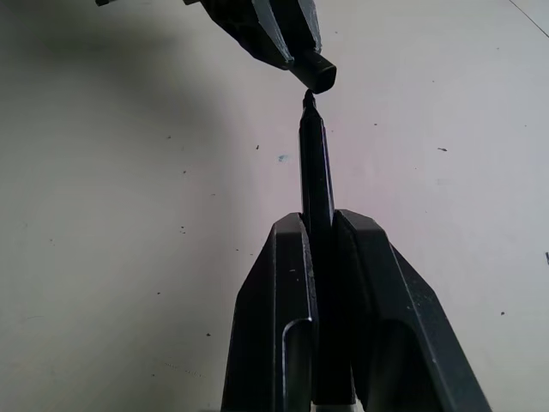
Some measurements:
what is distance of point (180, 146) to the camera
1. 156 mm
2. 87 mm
1.
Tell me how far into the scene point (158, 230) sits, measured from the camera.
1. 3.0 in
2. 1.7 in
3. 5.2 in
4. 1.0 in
3.
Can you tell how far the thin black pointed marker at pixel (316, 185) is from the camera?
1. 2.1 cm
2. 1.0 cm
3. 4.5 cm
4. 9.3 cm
4.
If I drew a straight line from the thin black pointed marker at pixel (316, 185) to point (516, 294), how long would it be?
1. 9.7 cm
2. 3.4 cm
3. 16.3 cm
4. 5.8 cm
1.
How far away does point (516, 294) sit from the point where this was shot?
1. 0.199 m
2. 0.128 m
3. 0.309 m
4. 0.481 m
2.
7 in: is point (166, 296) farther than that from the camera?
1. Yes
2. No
2.
